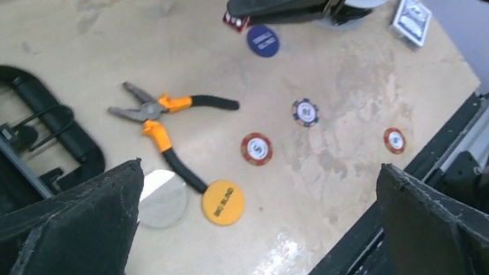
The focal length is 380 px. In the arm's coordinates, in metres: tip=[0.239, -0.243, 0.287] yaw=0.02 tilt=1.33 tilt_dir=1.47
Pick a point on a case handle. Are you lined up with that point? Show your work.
Case handle: at (56, 116)
Spot straight below the gripper: (149, 245)
Offset right in the image ≈ -0.104 m
Offset up in the image ≈ 0.106 m
Image right, in the arm's axes = (cos(yaw), sin(yaw)) = (cos(0.02), sin(0.02)) = (1.000, 0.020)
Image up, in the arm's axes = (-sin(yaw), cos(yaw)) = (-0.020, 1.000)
Move = offset right · image right + offset up · image up = -0.104 · (1.000, 0.020) + 0.106 · (-0.020, 1.000) = (-0.106, 0.104) m
Target = tip + move = (0.239, -0.243) + (-0.106, 0.104) = (0.133, -0.139) m
Distance to move = √((-0.106)² + 0.104²) = 0.148 m
Lined up (within 0.02 m)? 0.148 ≥ 0.02, so no
